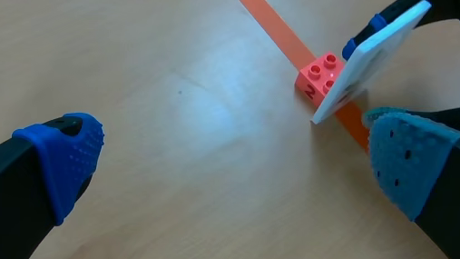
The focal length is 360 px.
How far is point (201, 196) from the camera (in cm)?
24.1
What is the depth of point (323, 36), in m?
0.29
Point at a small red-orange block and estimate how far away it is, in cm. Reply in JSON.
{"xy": [315, 80], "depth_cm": 25.5}
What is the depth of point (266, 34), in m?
0.29
